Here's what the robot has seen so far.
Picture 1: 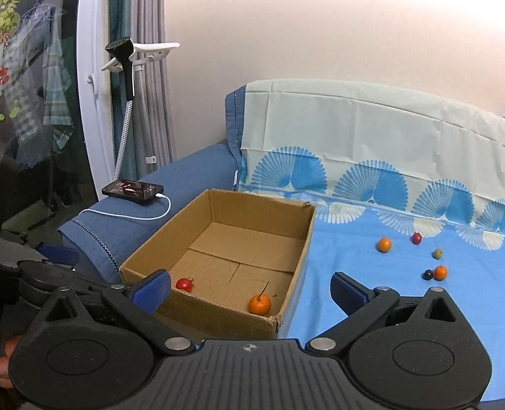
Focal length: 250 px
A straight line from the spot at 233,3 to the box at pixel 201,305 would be 114.7 cm long.
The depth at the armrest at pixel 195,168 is 72.2 cm.
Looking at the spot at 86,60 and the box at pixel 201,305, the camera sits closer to the box at pixel 201,305.
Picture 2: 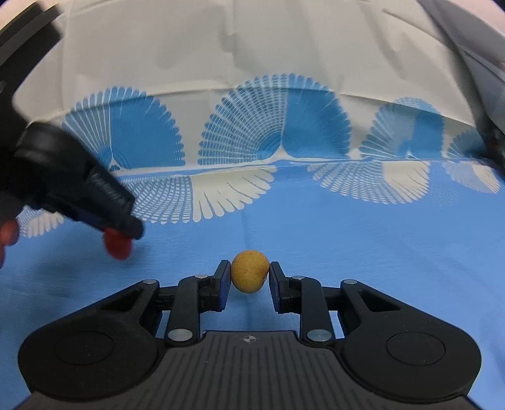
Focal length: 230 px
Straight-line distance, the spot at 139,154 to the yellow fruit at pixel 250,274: 32.4 cm.
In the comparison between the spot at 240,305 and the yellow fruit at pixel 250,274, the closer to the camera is the yellow fruit at pixel 250,274.
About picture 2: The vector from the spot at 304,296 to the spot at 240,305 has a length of 11.7 cm.
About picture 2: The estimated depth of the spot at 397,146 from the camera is 40.3 cm.
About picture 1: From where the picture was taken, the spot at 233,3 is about 81.8 cm away.
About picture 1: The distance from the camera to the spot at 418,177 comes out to 69.5 cm.
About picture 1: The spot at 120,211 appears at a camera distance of 47.0 cm.
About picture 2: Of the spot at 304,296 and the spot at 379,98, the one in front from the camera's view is the spot at 304,296.
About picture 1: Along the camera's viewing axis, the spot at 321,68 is 83.0 cm out.
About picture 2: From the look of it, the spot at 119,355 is 4.4 cm from the camera.
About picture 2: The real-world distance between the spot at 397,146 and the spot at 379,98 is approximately 10.8 cm.
